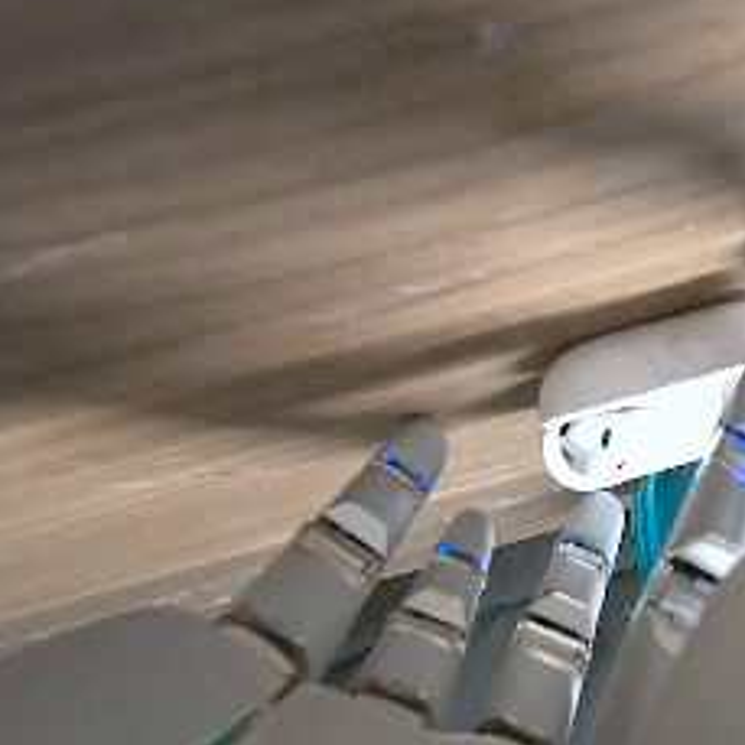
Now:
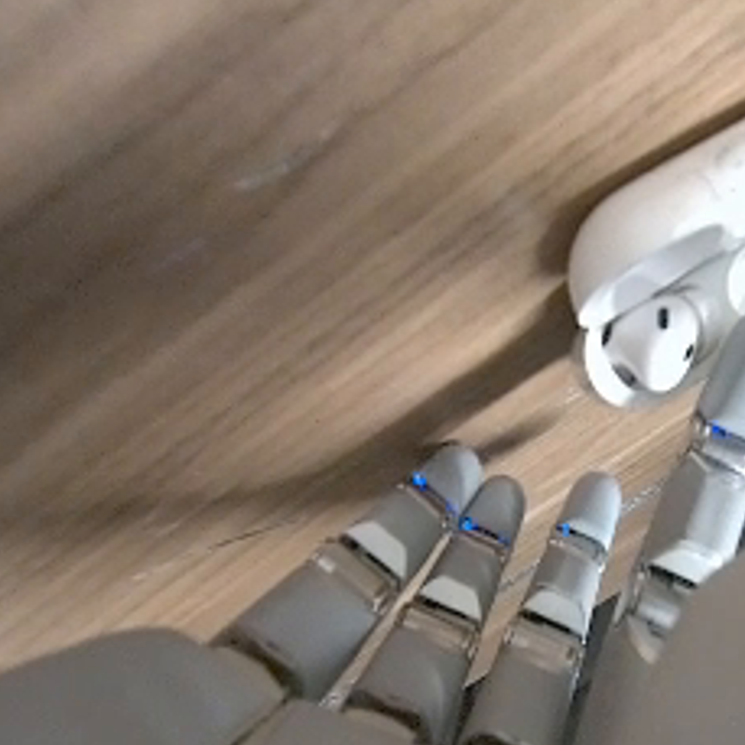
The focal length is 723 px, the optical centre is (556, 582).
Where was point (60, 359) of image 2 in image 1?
[201, 353]
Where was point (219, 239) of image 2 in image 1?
[363, 313]
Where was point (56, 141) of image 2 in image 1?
[312, 256]
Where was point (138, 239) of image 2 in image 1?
[313, 305]
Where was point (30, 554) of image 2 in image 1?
[55, 459]
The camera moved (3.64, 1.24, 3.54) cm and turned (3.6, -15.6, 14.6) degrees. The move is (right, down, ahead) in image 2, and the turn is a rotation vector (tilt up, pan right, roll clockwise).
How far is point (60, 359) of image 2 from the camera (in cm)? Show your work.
Match in image 1: (201, 353)
Lens distortion: small, but non-square pixels can throw off triangulation
Depth ≈ 9.7 cm
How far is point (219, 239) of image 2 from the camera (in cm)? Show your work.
Match in image 1: (363, 313)
Lens distortion: small, but non-square pixels can throw off triangulation
Depth ≈ 9.3 cm
